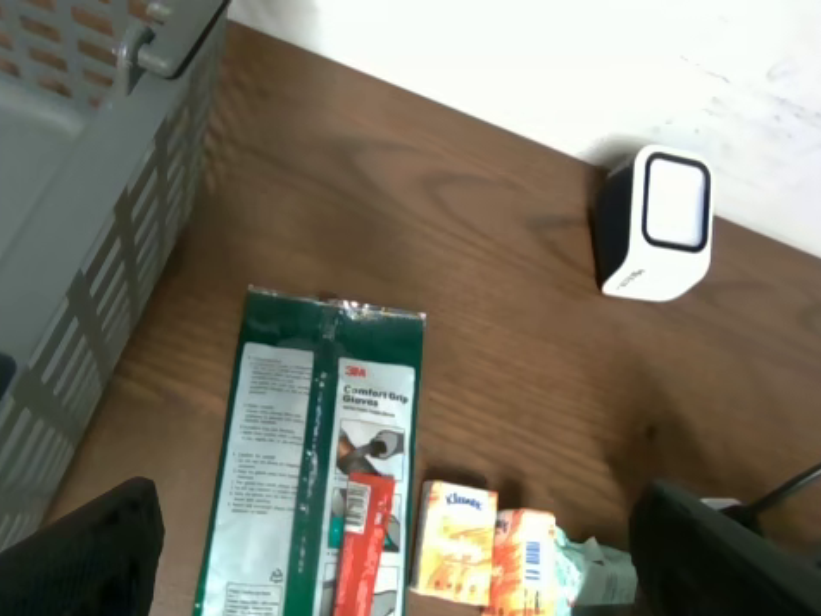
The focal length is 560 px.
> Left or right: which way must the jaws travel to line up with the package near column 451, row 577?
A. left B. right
B.
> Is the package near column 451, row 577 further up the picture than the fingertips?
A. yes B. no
B.
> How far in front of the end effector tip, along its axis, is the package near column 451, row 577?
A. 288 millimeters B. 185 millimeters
B.
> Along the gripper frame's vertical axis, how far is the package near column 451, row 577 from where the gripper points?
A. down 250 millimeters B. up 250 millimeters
A.
